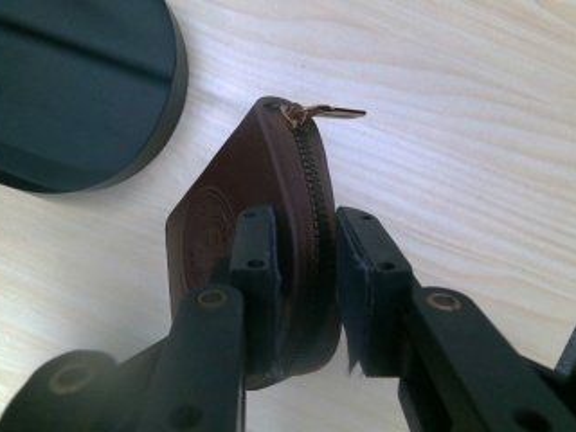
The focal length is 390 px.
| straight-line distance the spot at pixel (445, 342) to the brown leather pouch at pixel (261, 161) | 78 mm. |
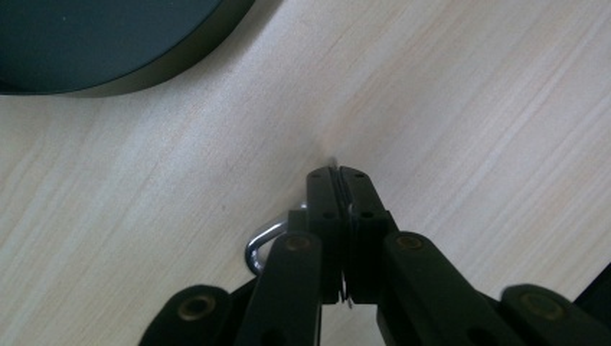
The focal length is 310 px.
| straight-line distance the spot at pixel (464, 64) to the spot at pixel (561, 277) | 115 mm. |
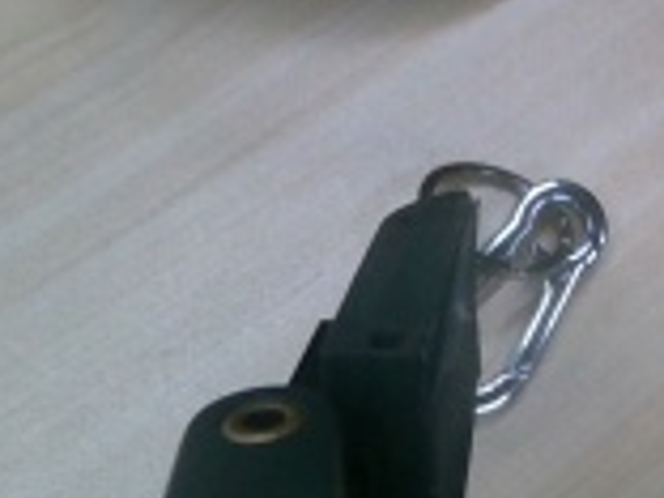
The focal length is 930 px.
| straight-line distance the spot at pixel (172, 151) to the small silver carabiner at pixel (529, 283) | 72 mm. |
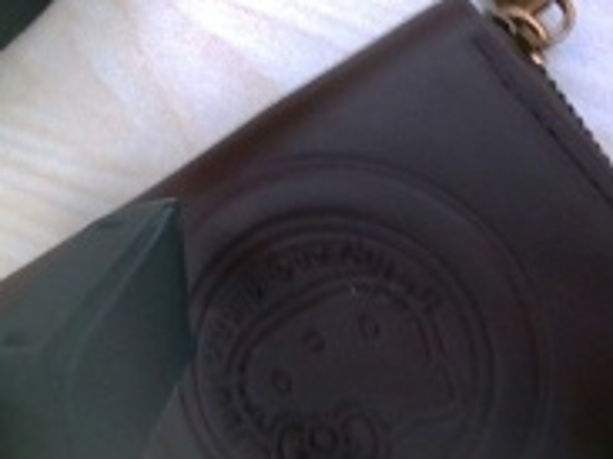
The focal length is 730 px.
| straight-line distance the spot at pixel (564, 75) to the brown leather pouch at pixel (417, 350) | 57 mm. |
